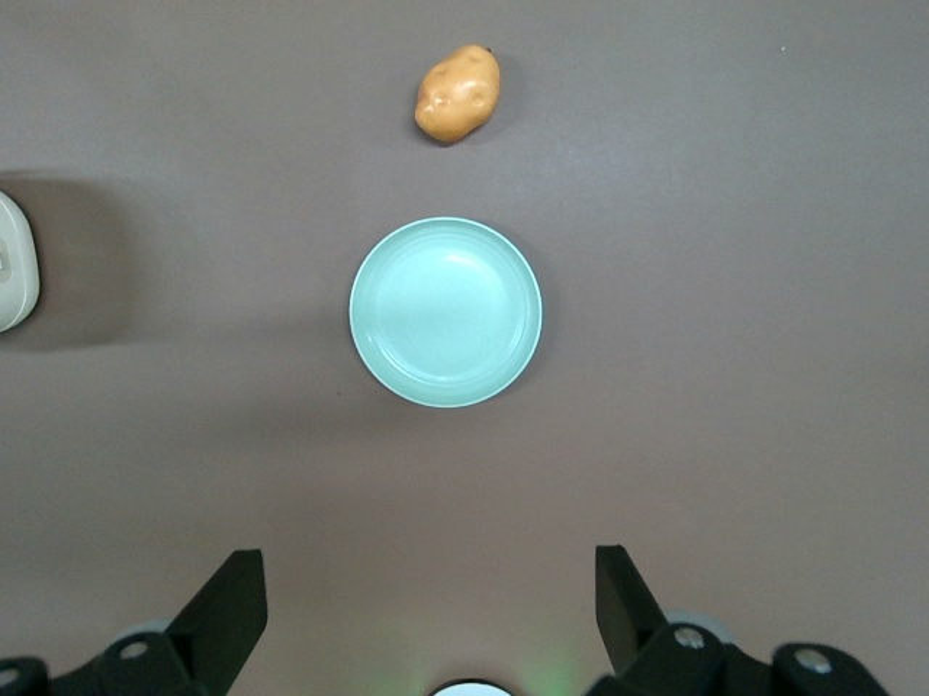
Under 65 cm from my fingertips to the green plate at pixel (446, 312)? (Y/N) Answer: Y
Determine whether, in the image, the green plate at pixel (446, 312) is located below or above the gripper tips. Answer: above
